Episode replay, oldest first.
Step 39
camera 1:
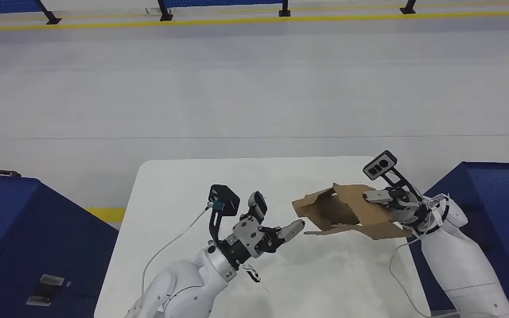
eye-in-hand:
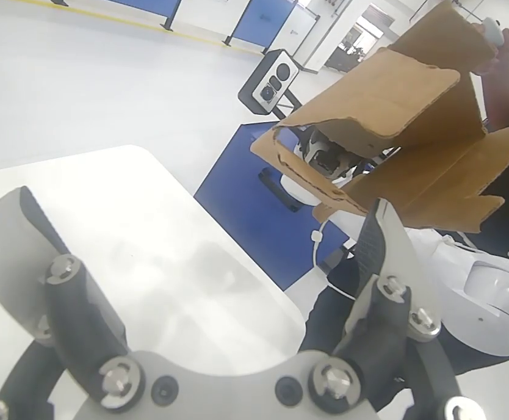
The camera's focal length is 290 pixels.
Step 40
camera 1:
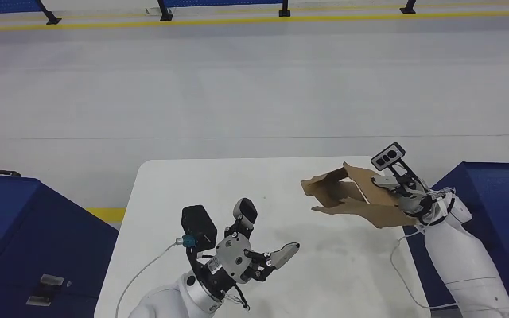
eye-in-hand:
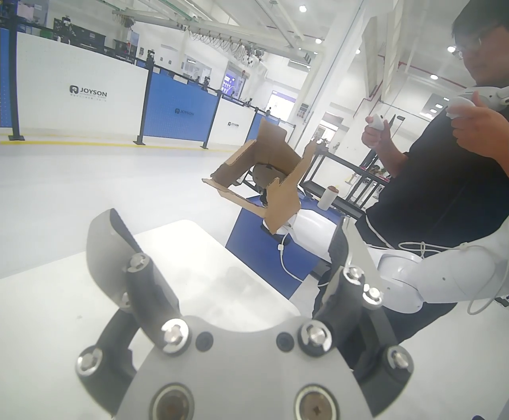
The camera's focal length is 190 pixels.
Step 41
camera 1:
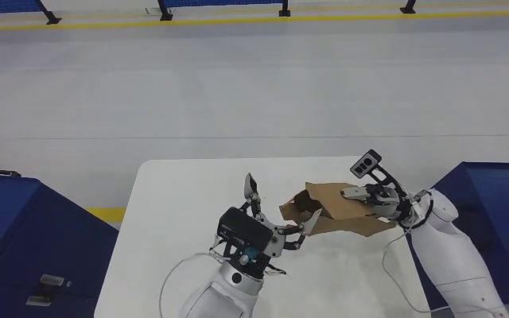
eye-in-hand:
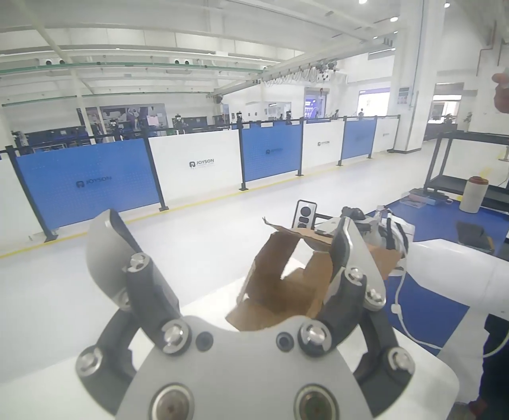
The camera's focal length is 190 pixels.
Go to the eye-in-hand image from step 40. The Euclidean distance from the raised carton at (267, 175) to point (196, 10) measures 694.9 centimetres.
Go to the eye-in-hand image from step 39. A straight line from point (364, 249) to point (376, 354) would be 5.7 centimetres long.
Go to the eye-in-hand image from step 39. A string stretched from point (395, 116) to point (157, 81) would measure 284.8 centimetres.
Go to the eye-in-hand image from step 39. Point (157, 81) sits 255.1 centimetres from the camera.
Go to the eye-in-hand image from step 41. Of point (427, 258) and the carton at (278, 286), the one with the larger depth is point (427, 258).
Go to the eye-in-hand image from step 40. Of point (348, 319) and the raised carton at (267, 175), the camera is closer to point (348, 319).
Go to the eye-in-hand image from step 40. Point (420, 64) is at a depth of 505.4 centimetres.
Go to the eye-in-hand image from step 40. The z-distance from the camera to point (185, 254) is 66.4 centimetres.
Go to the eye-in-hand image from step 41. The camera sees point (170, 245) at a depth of 218.3 centimetres.
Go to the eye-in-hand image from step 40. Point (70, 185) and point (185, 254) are 183.4 centimetres apart.
